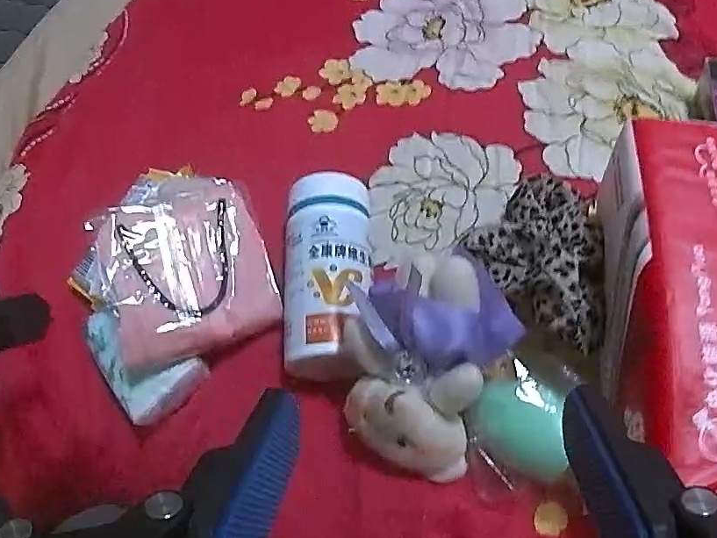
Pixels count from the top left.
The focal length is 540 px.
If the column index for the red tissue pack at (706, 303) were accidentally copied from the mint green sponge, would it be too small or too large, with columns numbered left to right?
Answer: Too small.
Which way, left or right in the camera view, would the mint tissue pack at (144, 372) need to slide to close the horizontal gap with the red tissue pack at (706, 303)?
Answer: Right.
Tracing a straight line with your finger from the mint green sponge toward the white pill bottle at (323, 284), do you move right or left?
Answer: Left.
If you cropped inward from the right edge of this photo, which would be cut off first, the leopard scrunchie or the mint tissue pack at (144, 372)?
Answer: The leopard scrunchie.
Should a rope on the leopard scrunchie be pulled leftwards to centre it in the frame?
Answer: Yes.
